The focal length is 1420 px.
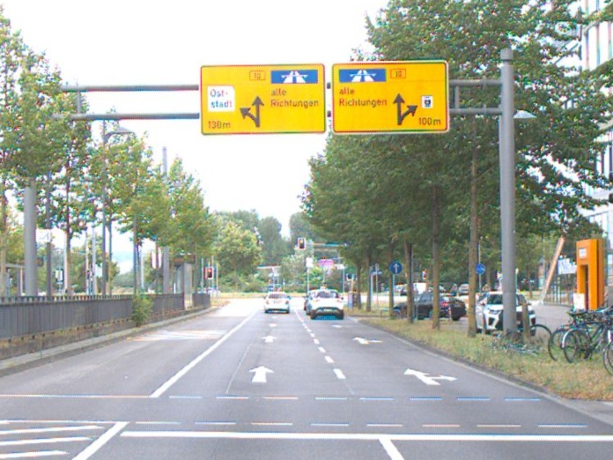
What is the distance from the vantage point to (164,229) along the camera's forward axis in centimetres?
7295

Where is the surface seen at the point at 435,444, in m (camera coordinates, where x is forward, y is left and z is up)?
(14.38, -1.31, -2.08)

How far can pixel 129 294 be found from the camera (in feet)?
173

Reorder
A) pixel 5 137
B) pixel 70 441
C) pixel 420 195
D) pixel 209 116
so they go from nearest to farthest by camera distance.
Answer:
pixel 70 441 < pixel 5 137 < pixel 209 116 < pixel 420 195

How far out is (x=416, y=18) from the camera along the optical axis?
4289 centimetres

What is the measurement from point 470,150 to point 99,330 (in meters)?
12.3

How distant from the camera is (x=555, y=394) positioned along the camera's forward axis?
21179 mm

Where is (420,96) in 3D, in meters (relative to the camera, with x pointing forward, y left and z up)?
(36.73, -2.94, 3.27)

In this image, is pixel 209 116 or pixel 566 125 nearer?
pixel 209 116

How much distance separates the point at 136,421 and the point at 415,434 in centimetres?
340

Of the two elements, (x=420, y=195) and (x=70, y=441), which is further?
(x=420, y=195)

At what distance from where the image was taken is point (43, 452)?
1338 cm

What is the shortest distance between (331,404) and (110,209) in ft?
110

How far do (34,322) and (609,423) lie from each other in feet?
59.8

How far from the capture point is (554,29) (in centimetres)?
4234

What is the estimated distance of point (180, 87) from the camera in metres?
36.8

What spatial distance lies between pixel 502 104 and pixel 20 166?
12550 millimetres

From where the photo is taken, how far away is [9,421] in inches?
648

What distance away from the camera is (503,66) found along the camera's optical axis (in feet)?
121

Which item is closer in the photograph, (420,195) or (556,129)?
(556,129)

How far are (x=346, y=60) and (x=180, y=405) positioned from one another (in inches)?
1021

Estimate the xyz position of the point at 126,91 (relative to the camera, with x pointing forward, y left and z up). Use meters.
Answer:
(36.79, 4.64, 3.40)

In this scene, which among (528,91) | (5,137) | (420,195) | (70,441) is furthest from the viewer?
(420,195)
